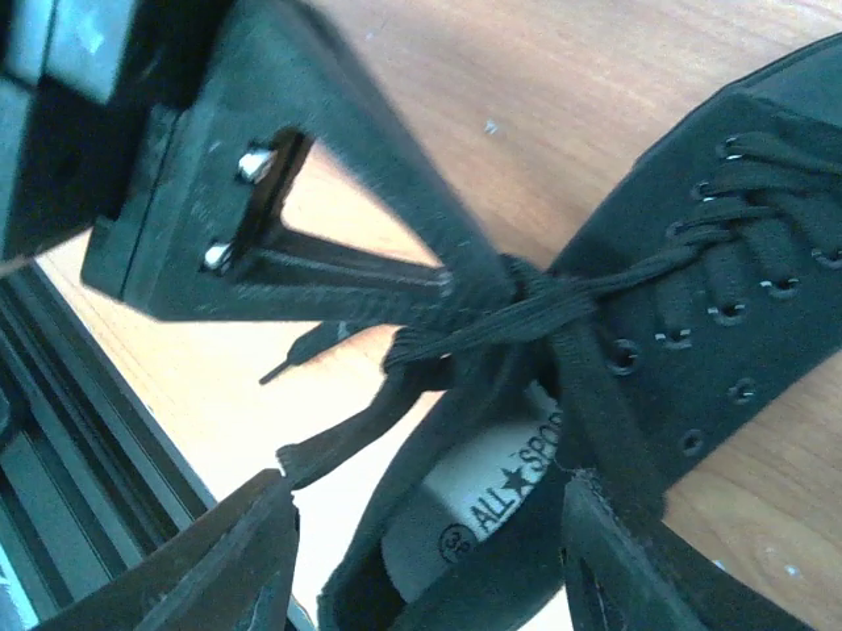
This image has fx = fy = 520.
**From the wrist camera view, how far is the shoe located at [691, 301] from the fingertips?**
I'd put it at 3.5 in.

